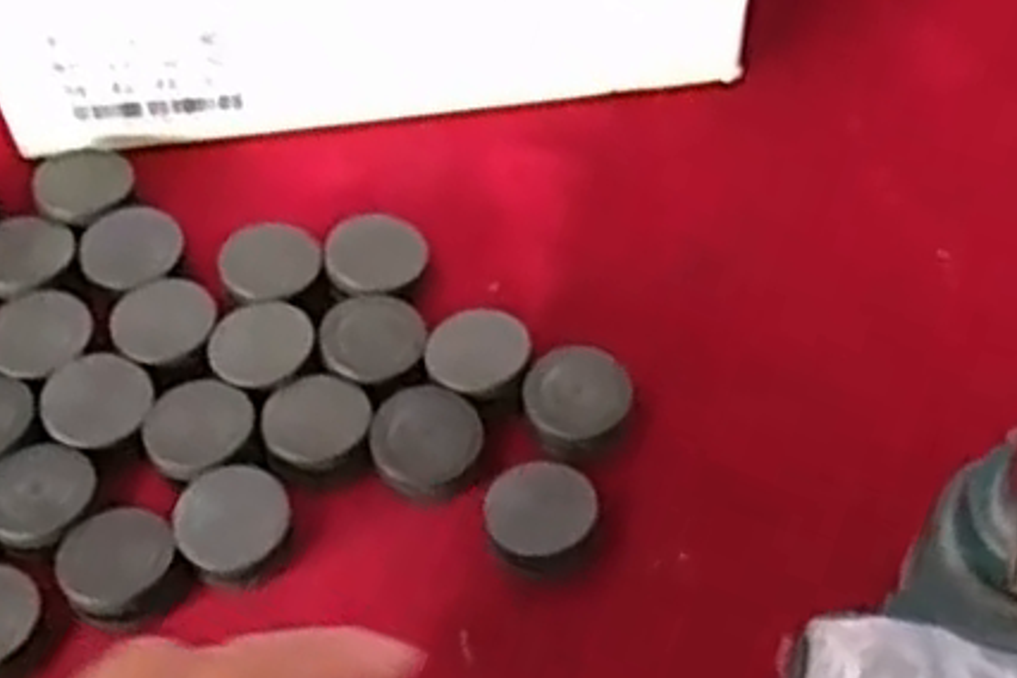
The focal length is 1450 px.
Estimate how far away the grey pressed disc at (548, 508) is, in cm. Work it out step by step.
Opposite edges: (482, 514), (599, 514)
Actual size ≈ 3.5 cm
Size in the image = 599 − 482 = 117 px
Depth = focal length × actual size / size in the image = 1450 × 3.5 / 117 = 43.4 cm
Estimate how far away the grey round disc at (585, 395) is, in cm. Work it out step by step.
Opposite edges: (521, 399), (635, 399)
Actual size ≈ 3.6 cm
Size in the image = 635 − 521 = 114 px
Depth = focal length × actual size / size in the image = 1450 × 3.6 / 114 = 45.8 cm
